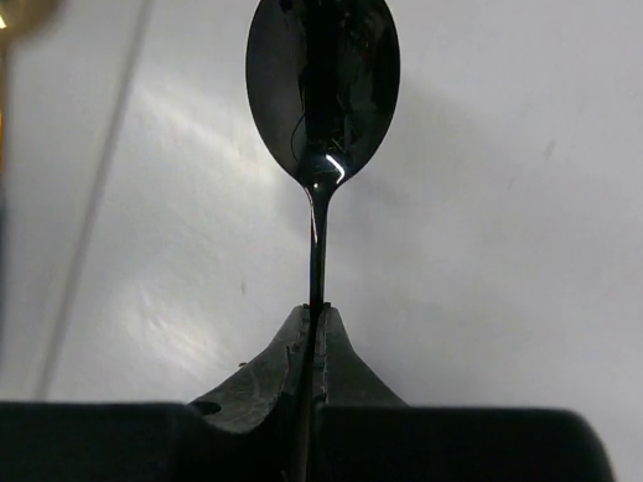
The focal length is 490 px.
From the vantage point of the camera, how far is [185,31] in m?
0.203

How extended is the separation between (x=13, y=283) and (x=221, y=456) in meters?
0.190

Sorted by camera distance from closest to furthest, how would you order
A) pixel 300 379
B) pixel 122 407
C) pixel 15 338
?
pixel 122 407, pixel 300 379, pixel 15 338

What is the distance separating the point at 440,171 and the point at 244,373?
5.50 inches

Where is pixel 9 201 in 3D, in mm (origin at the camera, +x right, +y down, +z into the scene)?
(-125, -16, 197)

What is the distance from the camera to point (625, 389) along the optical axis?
0.662ft

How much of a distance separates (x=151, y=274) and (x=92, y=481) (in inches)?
6.91

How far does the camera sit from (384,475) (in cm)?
3.0

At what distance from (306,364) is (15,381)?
0.156 m

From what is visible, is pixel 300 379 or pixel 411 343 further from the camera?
pixel 411 343

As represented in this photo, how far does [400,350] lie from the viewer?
199mm

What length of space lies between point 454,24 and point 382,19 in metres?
0.113

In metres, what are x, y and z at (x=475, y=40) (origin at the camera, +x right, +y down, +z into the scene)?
(0.065, -0.085, 0.207)

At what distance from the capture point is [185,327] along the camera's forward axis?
7.73 inches

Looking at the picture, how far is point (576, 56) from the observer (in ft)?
0.683

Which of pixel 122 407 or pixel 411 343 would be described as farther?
pixel 411 343

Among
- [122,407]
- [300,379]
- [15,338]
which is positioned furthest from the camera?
[15,338]

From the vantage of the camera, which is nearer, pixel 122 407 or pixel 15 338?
pixel 122 407

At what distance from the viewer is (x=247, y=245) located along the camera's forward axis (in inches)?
7.84

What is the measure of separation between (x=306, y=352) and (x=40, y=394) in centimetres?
14.5

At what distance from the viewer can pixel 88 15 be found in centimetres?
20.2

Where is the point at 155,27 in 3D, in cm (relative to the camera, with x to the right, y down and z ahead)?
(-6.8, -8.7, 20.2)

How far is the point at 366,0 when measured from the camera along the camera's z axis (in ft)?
0.356
